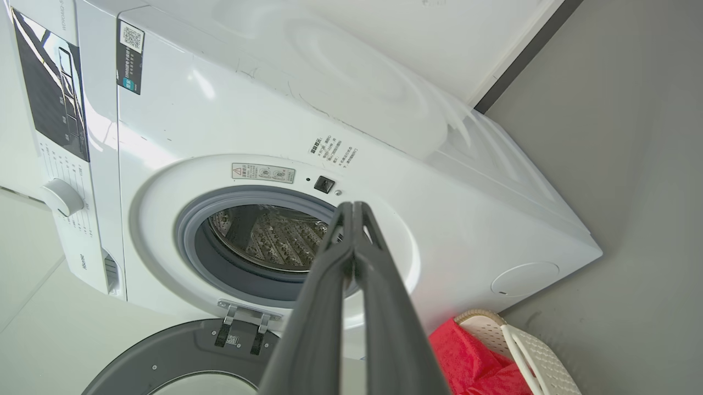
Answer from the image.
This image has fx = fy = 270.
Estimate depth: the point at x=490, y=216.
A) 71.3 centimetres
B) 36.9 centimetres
B)
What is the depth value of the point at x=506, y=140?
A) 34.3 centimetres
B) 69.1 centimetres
B)
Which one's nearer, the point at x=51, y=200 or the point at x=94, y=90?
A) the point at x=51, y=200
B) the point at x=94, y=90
B)
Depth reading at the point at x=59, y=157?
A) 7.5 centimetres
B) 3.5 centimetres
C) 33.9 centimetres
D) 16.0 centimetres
C)
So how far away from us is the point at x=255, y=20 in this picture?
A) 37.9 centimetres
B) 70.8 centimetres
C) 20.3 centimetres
A)
